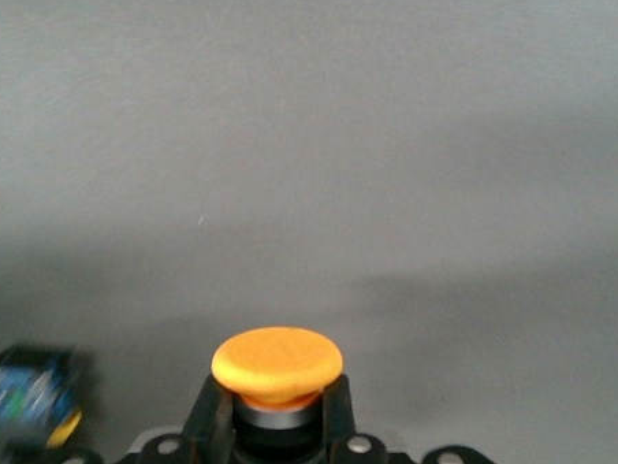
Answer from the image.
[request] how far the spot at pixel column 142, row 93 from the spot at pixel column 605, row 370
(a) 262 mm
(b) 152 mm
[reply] (a)
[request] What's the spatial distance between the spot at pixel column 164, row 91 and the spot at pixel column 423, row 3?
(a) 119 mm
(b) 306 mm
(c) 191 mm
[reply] (a)
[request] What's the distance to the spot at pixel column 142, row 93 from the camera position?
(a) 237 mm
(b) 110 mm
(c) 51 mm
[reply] (a)
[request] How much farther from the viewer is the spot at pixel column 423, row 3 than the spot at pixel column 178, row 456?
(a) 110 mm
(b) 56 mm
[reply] (a)
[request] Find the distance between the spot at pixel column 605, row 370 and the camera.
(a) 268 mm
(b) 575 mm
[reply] (a)
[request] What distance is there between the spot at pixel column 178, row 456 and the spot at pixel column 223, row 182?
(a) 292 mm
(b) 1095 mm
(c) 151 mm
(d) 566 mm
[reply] (c)
